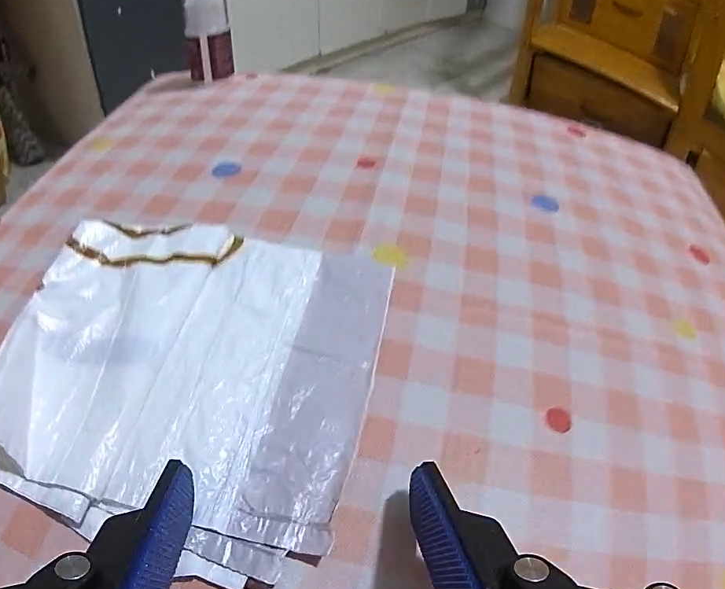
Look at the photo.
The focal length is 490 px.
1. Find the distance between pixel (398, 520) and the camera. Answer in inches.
approximately 4.7 inches
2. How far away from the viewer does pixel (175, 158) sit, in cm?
approximately 24.0 centimetres
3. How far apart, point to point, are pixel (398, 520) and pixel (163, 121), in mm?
approximately 268 millimetres
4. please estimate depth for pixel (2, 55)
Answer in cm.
approximately 87.3 centimetres
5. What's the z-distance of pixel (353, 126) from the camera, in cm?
approximately 27.2 centimetres
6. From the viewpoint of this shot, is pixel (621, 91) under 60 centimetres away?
no
